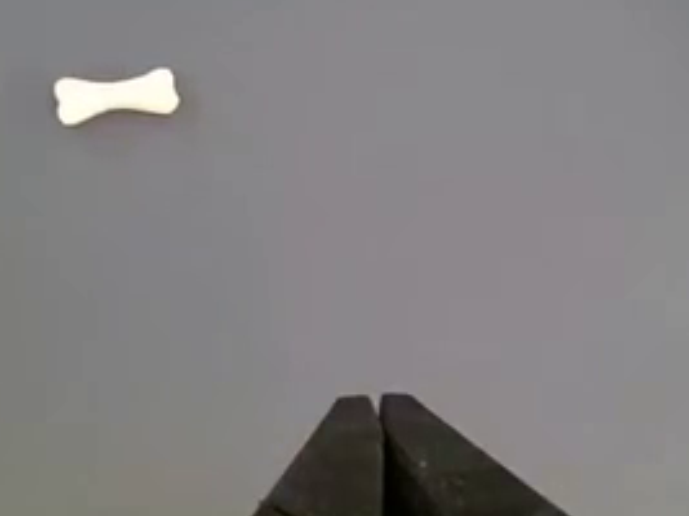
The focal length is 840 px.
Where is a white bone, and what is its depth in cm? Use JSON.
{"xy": [143, 94], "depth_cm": 17.8}
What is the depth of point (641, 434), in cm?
21.8
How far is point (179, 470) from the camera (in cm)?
19.2
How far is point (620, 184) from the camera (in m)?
0.209
